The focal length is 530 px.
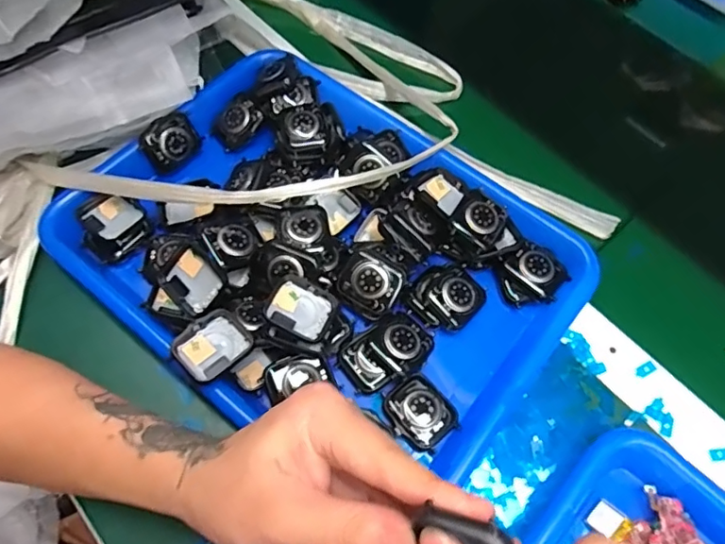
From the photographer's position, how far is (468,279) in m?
0.374

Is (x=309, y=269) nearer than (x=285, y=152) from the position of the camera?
Yes

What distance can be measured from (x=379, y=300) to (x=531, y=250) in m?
0.117

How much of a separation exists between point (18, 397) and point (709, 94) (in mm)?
906

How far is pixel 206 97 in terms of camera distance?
1.402 ft

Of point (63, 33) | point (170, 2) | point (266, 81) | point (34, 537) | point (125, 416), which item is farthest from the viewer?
point (34, 537)

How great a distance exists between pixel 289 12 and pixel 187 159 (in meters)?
0.205

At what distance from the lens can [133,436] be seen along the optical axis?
0.259 metres

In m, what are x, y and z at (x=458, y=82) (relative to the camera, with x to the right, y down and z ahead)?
(0.087, -0.172, 0.480)

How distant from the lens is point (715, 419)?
353 millimetres

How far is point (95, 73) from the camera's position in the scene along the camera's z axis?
0.360 metres

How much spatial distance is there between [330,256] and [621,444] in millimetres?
218

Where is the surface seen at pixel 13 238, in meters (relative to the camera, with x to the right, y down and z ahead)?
(-0.240, -0.023, 0.364)

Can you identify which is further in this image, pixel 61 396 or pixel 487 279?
pixel 487 279

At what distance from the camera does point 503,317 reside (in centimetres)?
38.2

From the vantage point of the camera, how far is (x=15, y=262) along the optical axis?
1.198 ft

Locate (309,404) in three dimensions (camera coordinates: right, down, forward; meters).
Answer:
(-0.023, 0.057, 0.228)

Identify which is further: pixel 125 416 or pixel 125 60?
pixel 125 60

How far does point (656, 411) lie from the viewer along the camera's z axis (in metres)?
0.356

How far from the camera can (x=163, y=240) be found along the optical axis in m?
0.381

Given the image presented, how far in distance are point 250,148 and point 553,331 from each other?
26.6 centimetres

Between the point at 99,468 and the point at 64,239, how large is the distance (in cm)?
18.2

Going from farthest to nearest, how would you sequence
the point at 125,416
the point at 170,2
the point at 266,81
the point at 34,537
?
the point at 34,537, the point at 266,81, the point at 170,2, the point at 125,416
